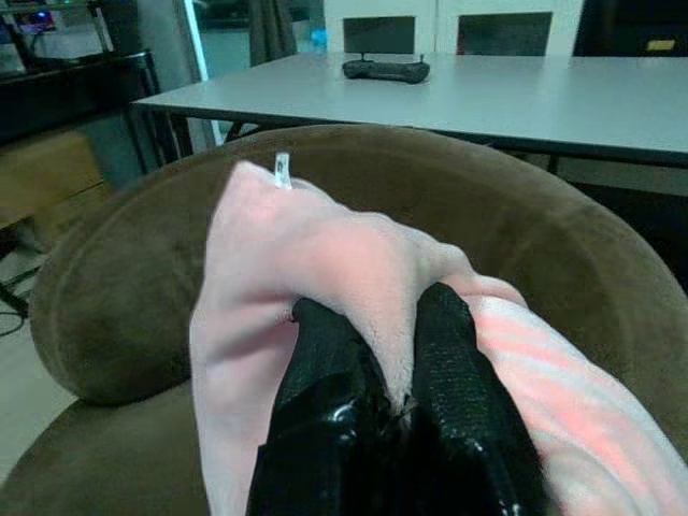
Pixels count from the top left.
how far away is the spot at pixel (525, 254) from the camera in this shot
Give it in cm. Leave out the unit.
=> 45.5
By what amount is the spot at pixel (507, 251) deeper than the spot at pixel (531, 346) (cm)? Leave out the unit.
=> 36.0
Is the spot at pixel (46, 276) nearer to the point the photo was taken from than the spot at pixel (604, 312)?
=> No.
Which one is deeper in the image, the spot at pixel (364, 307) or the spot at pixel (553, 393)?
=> spot at pixel (553, 393)
